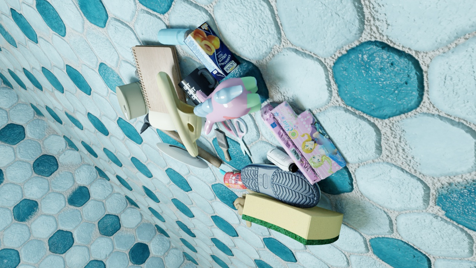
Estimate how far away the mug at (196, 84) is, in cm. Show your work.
Edge pixels: (187, 95), (211, 73)
True size across the line of sight ≈ 8.9 cm
Size in pixels = √((211 − 187)² + (95 − 73)²) = 33 px
Focal length ≈ 340 px
Depth = focal length × true size ÷ size in pixels = 340 × 8.9 ÷ 33 = 91.7 cm
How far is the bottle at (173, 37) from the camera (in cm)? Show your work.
Edge pixels: (158, 32), (191, 32)
True size across the line of sight ≈ 8.6 cm
Size in pixels = 191 − 158 = 33 px
Depth = focal length × true size ÷ size in pixels = 340 × 8.6 ÷ 33 = 88.6 cm
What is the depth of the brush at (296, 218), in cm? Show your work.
Edge pixels: (238, 209), (339, 232)
True size across the line of sight ≈ 30.2 cm
Size in pixels = √((339 − 238)² + (232 − 209)²) = 104 px
Depth = focal length × true size ÷ size in pixels = 340 × 30.2 ÷ 104 = 98.7 cm
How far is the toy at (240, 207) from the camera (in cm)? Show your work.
Edge pixels: (251, 190), (247, 227)
True size across the line of sight ≈ 13.2 cm
Size in pixels = √((251 − 247)² + (227 − 190)²) = 37 px
Depth = focal length × true size ÷ size in pixels = 340 × 13.2 ÷ 37 = 121.3 cm
